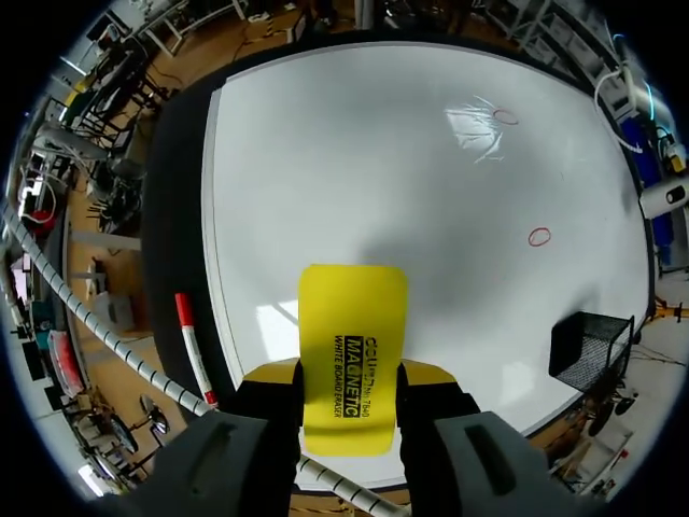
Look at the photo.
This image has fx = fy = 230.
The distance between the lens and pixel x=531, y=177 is 18.9 centimeters.
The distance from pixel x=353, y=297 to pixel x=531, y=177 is 26.0 centimeters.
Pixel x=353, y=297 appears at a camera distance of 9.3 centimeters.
